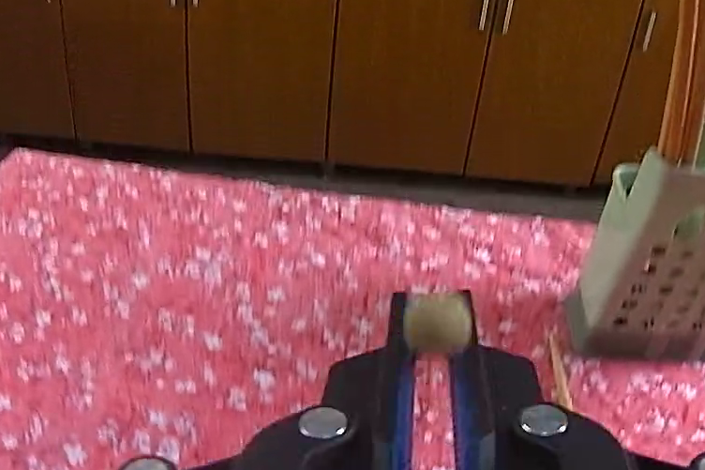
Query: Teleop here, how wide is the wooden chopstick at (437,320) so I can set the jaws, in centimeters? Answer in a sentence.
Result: The real width of the wooden chopstick at (437,320) is roughly 1.4 cm.
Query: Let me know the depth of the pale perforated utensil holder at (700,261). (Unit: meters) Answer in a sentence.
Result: The camera is separated from the pale perforated utensil holder at (700,261) by 0.296 m.
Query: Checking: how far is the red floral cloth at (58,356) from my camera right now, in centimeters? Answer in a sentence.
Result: In camera coordinates, the red floral cloth at (58,356) has a depth of 26.5 cm.
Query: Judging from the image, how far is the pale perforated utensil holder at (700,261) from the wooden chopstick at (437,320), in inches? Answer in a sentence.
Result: The straight-line distance between the pale perforated utensil holder at (700,261) and the wooden chopstick at (437,320) is 9.5 in.
